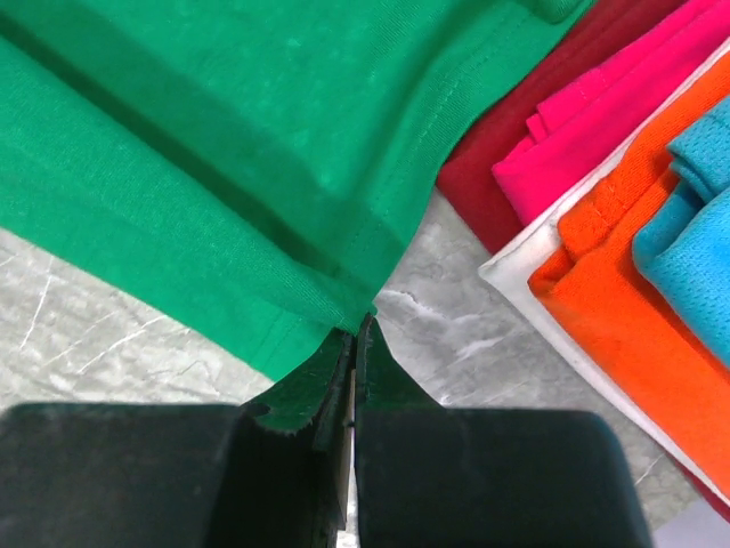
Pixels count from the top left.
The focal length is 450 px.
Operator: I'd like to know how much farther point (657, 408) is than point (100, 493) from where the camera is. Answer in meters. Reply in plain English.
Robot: With point (100, 493) set to zero depth, point (657, 408) sits at 0.092 meters.
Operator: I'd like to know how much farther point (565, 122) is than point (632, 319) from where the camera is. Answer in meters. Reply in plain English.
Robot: With point (632, 319) set to zero depth, point (565, 122) sits at 0.032 meters.
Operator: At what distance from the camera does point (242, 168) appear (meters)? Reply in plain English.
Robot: The z-distance from the camera to point (242, 168) is 0.159 meters.
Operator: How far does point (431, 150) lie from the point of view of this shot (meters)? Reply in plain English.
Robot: Point (431, 150) is at a depth of 0.155 meters.
